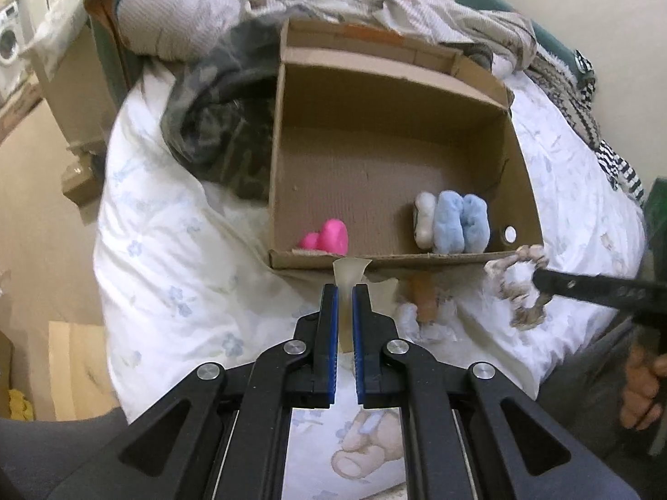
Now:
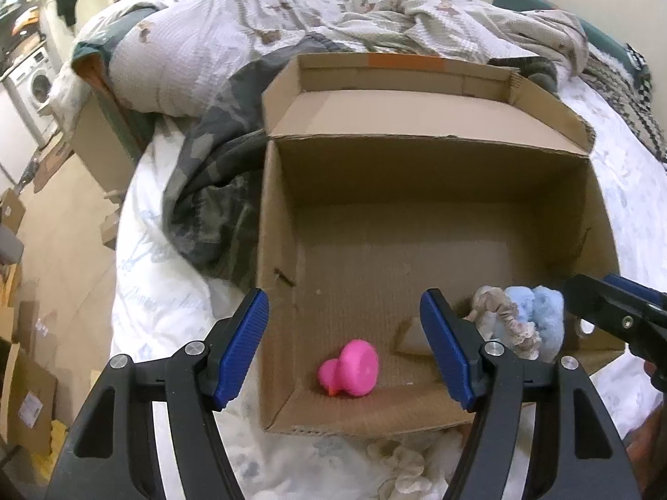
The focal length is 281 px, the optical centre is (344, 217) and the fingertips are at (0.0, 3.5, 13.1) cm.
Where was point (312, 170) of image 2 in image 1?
[303, 92]
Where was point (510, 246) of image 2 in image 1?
[445, 173]
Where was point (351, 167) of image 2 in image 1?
[331, 94]
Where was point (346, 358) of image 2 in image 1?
[328, 229]
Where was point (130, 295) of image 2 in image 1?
[122, 200]
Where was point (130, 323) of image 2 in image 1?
[120, 225]
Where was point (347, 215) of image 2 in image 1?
[319, 136]
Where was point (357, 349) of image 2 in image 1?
[336, 224]
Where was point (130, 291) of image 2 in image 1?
[122, 196]
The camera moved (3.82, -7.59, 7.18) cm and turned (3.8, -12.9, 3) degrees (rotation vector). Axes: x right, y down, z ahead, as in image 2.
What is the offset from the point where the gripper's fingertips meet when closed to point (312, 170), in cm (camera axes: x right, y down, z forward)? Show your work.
Match in image 1: (303, 92)
Lens distortion: too large to triangulate
Depth by eye: about 21.2 cm
Right of the camera = (x - centre x) * depth / focal length = (312 - 344) * 21.2 / 281 = -2.4 cm
Down from the camera = (y - centre y) * depth / focal length = (170 - 217) * 21.2 / 281 = -3.5 cm
Offset = (right, down, depth) - fingertips = (-2.4, -3.5, 21.2) - (0.0, 3.5, 13.1) = (-2.4, -7.0, 8.1) cm
Between the fingers? no
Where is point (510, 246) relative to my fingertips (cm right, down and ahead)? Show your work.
Match in image 1: (445, 173)
Lens distortion: too large to triangulate
Depth by eye: about 25.6 cm
Right of the camera: about 17.4 cm
Down from the camera: about 3.0 cm
Offset = (right, down, depth) - fingertips = (17.4, 3.0, 25.6) - (0.0, 3.5, 13.1) = (17.4, -0.5, 12.5) cm
Between the fingers? no
